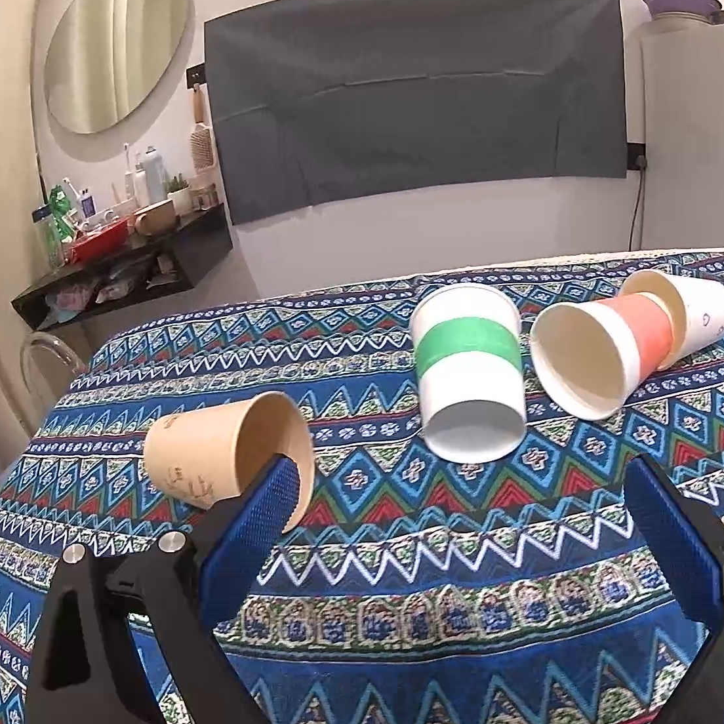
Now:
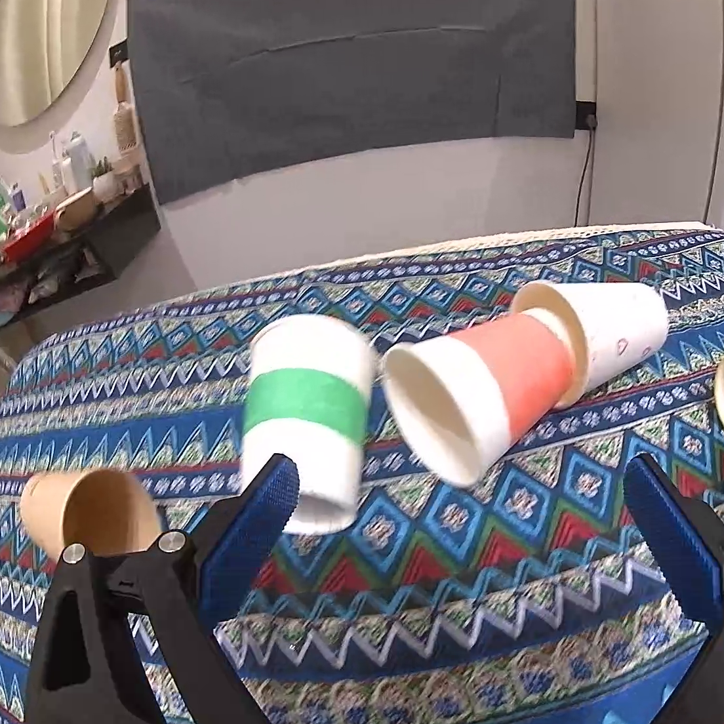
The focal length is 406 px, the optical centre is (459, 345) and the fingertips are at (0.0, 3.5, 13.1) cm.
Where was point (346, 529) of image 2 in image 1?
[506, 458]
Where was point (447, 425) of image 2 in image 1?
[582, 378]
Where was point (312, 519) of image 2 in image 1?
[477, 450]
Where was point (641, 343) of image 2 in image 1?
[718, 320]
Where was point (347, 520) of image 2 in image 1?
[507, 451]
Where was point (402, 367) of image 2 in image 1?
[552, 328]
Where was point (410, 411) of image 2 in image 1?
[549, 370]
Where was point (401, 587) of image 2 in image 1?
[562, 498]
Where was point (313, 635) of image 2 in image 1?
[489, 542]
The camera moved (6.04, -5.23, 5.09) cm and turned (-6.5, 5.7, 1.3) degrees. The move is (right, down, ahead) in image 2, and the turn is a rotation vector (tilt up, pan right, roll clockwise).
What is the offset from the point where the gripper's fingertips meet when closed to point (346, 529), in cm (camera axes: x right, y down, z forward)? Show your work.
Same point in image 1: (506, 458)
Lens distortion: too large to triangulate
Estimated depth ≈ 17.8 cm
Right of the camera ≈ -5.5 cm
Down from the camera ≈ 9.0 cm
From the fingertips = (right, down, depth) - fingertips = (-5.5, 9.0, 17.8) - (0.0, 3.5, 13.1) = (-5.5, 5.5, 4.7) cm
Would closing now pinch that exact spot? no
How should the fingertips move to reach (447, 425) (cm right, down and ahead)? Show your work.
Same point in image 1: (582, 378)
Lens distortion: small
With the camera's turn undone = (582, 378) rotated by (6.5, -5.7, -1.3) degrees = (539, 329)
Shift in y = 329 - 425 = -96 px
Pixels from centre = 329 - 345 = -16 px
Depth = (focal length * move down - pixels from centre * move ahead) / shift = (406 * (-5.23) - (-16) * 5.09) / (-96) = (-2123.38 - (-81.44)) / (-96) = -2041.94 / (-96) = 21.3 cm
Right of the camera = (x - centre x) * depth / focal length = (447 - 459) * 21.3 / 406 = -0.6 cm
Down from the camera = (y - centre y) * depth / focal length = (425 - 345) * 21.3 / 406 = 4.2 cm
From the fingertips = (right, down, depth) - fingertips = (-0.6, 4.2, 21.3) - (0.0, 3.5, 13.1) = (-0.6, 0.7, 8.2) cm
Would closing now pinch that exact spot? no
